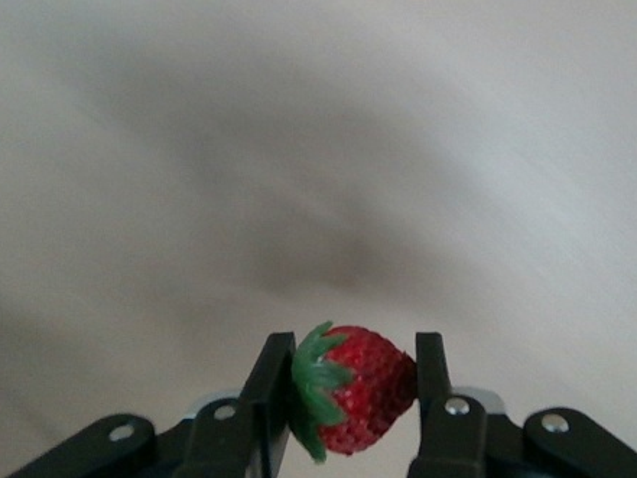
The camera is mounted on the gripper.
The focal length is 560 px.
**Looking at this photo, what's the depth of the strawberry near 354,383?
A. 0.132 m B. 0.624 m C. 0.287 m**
A. 0.132 m

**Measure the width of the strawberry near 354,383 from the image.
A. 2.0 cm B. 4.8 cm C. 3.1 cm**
C. 3.1 cm

